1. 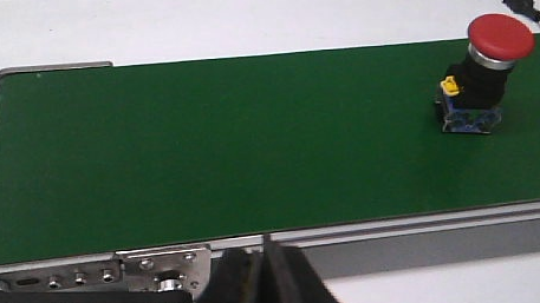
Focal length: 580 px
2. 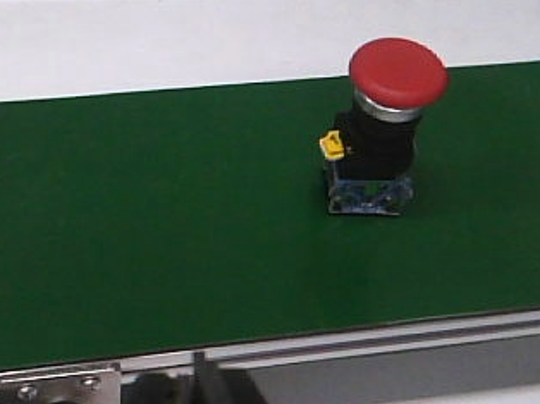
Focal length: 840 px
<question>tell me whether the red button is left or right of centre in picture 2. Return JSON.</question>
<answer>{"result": "right"}</answer>
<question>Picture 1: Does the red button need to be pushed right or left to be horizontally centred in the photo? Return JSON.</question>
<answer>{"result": "left"}</answer>
